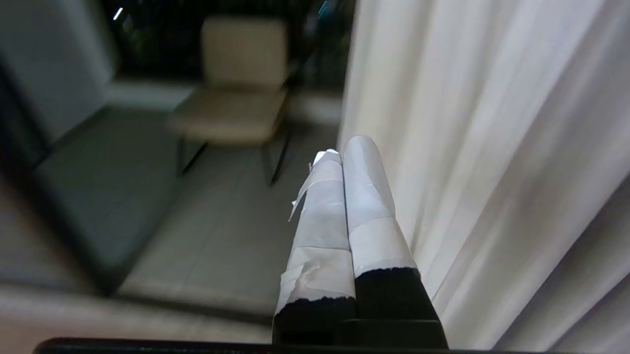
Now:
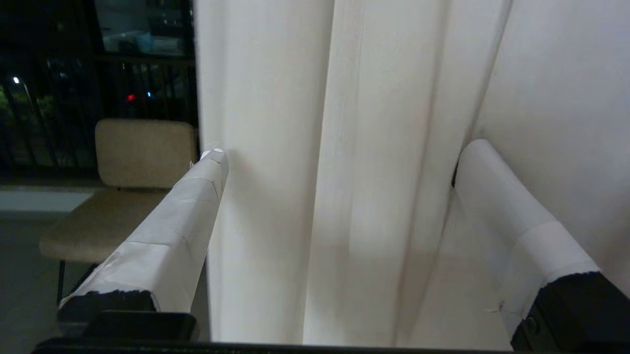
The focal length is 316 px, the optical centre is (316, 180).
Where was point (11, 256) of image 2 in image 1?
[143, 136]
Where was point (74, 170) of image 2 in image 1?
[183, 70]
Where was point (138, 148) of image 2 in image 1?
[238, 45]
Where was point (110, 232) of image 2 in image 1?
[218, 114]
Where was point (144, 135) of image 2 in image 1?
[244, 32]
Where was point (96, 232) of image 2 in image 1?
[207, 113]
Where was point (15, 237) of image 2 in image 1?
[144, 123]
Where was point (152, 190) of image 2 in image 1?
[249, 86]
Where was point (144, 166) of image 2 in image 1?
[243, 63]
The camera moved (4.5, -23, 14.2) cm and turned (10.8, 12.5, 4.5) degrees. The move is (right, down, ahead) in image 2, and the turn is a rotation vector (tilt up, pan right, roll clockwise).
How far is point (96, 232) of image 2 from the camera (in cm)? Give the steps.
Match in image 1: (207, 113)
Lens distortion: small
With the camera's turn undone = (207, 113) rotated by (-10.8, -12.5, -4.5) degrees = (122, 182)
Parallax in y = 182 - 232 = -50 px
Pixels from centre = 182 - 180 = 2 px
Depth = (focal length * move down - pixels from centre * move ahead) / parallax = (316 * (-23) - 2 * 14.2) / (-50) = (-7268 - 28.4) / (-50) = -7296.4 / (-50) = 145.9 cm
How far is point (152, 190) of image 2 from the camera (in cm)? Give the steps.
Match in image 1: (249, 86)
Lens distortion: small
With the camera's turn undone = (249, 86) rotated by (-10.8, -12.5, -4.5) degrees = (171, 152)
Parallax in y = 152 - 190 = -38 px
Pixels from centre = 152 - 180 = -28 px
Depth = (focal length * move down - pixels from centre * move ahead) / parallax = (316 * (-23) - (-28) * 14.2) / (-38) = (-7268 - (-397.6)) / (-38) = -6870.4 / (-38) = 180.8 cm
